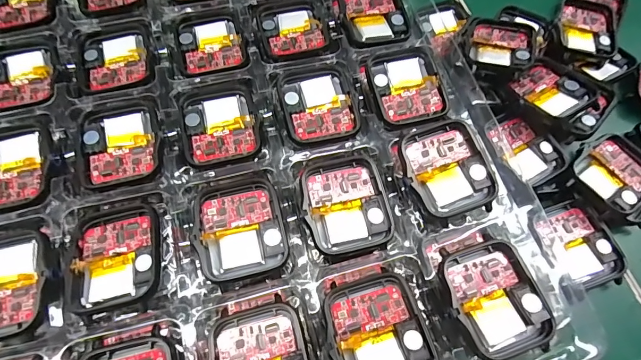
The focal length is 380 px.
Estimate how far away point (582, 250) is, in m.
0.193
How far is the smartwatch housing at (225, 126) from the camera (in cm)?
19.1
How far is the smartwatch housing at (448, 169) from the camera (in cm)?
17.8
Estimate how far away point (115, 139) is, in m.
0.180
